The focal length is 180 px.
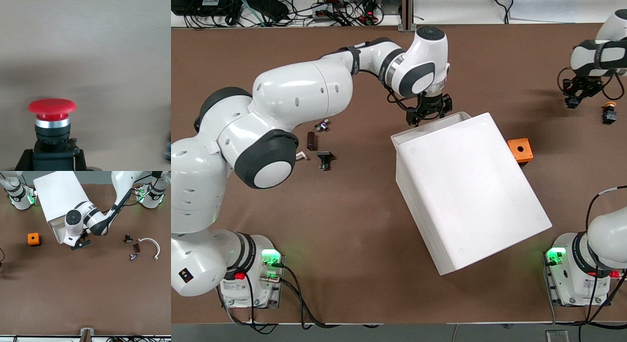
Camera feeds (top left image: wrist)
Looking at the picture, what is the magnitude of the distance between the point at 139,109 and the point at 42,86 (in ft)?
0.374

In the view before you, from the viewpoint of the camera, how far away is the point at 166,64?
207 mm

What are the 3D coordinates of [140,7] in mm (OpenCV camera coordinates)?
(54, -79, 189)

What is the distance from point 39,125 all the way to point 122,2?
0.143 metres

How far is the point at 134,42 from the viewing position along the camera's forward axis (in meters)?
0.196

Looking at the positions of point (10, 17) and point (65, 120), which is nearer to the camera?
point (65, 120)

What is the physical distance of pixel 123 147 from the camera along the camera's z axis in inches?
8.55

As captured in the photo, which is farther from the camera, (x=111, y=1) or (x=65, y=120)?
(x=111, y=1)

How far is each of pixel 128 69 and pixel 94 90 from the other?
43mm

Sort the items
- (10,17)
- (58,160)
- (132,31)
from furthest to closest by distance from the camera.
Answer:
(132,31), (10,17), (58,160)

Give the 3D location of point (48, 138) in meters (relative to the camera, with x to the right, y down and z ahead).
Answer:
(-0.029, 0.041, 0.136)

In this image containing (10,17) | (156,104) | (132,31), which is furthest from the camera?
(156,104)

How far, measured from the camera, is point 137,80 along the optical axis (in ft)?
0.669

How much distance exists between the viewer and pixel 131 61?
7.83 inches

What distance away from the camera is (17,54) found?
17.6 cm

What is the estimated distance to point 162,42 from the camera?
0.659ft

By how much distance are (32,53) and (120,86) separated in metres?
0.102

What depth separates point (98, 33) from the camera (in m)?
0.187

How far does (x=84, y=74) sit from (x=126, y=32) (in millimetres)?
61

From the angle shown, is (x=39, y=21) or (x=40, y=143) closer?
(x=40, y=143)

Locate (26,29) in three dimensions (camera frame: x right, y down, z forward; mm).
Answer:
(-58, -55, 173)

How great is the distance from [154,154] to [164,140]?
0.021m

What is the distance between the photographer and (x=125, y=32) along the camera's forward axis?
19.2 centimetres
